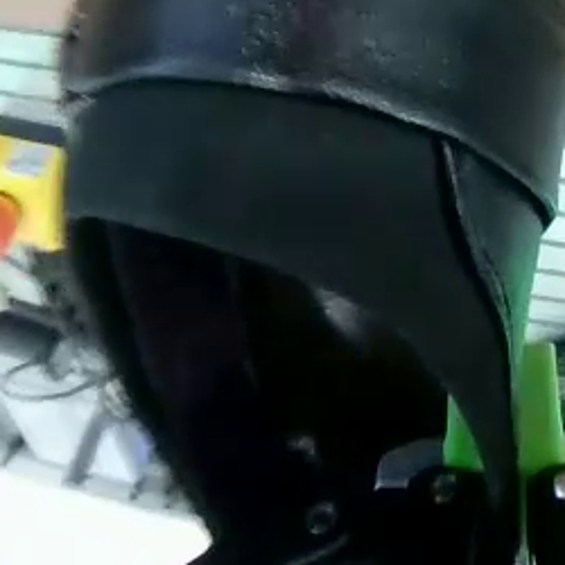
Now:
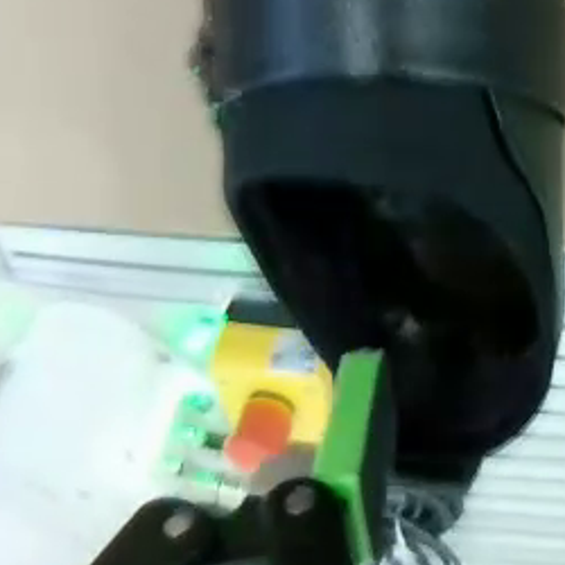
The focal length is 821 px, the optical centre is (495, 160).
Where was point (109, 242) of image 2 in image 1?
out of view
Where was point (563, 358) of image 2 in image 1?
hidden
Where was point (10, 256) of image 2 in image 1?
out of view
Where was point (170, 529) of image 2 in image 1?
on the gripper
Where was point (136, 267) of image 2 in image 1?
out of view
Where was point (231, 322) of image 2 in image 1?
out of view
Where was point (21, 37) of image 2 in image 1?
out of view
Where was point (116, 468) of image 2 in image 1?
out of view
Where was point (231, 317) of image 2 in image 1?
out of view
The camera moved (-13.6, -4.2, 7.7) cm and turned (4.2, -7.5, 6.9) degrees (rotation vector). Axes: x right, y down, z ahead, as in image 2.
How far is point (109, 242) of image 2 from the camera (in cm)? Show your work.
Match in image 1: out of view, so can't triangulate
Depth ≈ 50.7 cm
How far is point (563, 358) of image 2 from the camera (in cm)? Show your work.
Match in image 1: hidden, so can't triangulate
Depth ≈ 52.0 cm
